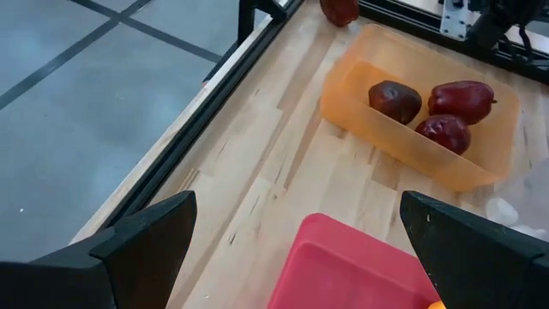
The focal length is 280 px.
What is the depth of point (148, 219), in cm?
7.9
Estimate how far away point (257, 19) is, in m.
0.550
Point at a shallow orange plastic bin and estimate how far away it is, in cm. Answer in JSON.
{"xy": [383, 57], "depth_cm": 49.2}
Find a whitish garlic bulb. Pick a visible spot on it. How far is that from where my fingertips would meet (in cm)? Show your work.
Where the fingertips would meet: pixel (302, 205), depth: about 11.0 cm
Whitish garlic bulb: pixel (502, 214), depth: about 37.5 cm
Ahead = object depth - fingertip depth = 37.5 - 11.0 = 26.5 cm
Right of the fingertips: about 29.9 cm
Down from the fingertips: about 5.9 cm
Straight-line distance = sqrt(ahead^2 + right^2 + down^2) = sqrt(26.5^2 + 29.9^2 + 5.9^2) = 40.4 cm
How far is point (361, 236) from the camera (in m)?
0.278
